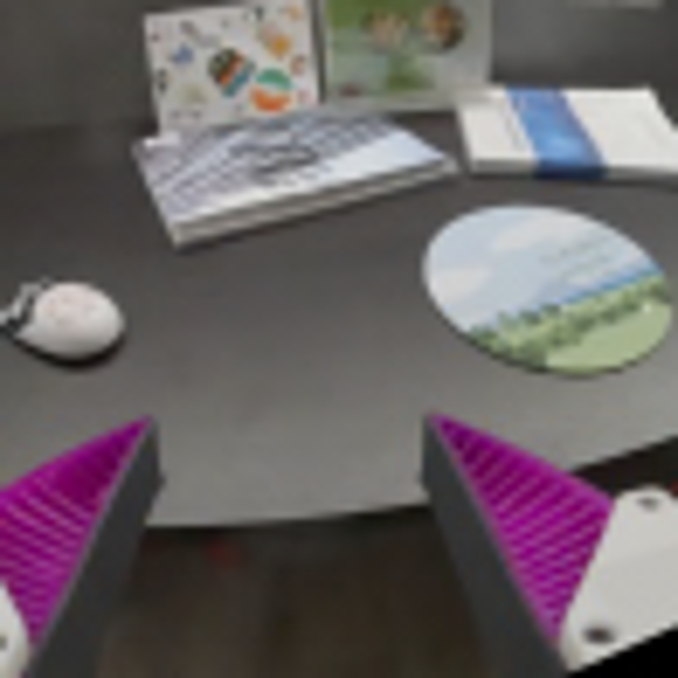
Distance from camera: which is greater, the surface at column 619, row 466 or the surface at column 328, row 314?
The surface at column 328, row 314
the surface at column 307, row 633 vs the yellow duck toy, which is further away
No yellow duck toy in this image
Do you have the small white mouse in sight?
Yes
